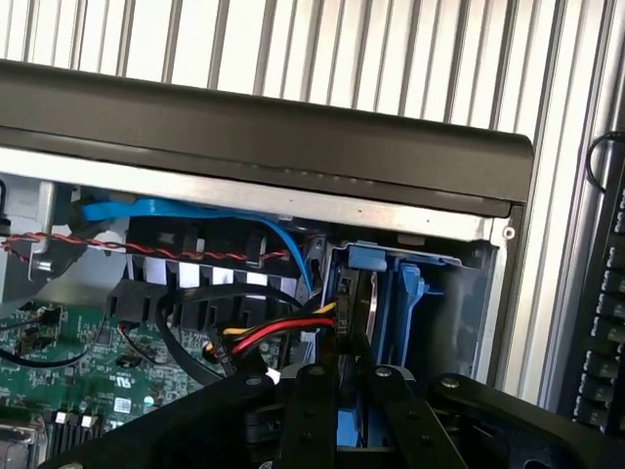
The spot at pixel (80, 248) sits 19.8 centimetres from the camera.
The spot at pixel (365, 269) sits 16.7 centimetres from the camera.
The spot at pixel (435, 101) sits 33.0 centimetres from the camera.
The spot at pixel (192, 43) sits 32.8 centimetres from the camera.
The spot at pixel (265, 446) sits 9.6 centimetres from the camera.
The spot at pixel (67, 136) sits 15.6 centimetres from the camera.
